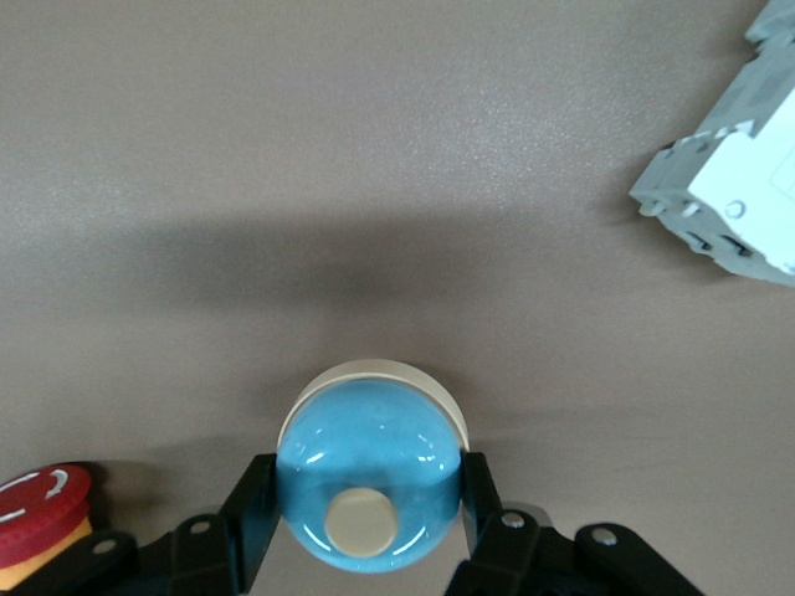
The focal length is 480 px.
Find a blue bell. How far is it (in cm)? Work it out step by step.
Pixel: (369, 479)
Opposite edges: (354, 572), (386, 359)
Apparent size = sqrt((386 - 354)**2 + (572 - 359)**2) = 215 px
True size ~ 6.2 cm
Depth = focal length * true size / apparent size = 480 * 6.2 / 215 = 13.8 cm
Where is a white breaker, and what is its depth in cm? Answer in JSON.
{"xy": [732, 186], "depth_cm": 10.8}
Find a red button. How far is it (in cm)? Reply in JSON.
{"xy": [37, 503], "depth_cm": 15.3}
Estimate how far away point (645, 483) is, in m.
0.162
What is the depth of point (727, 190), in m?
0.109
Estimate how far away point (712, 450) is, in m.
0.158
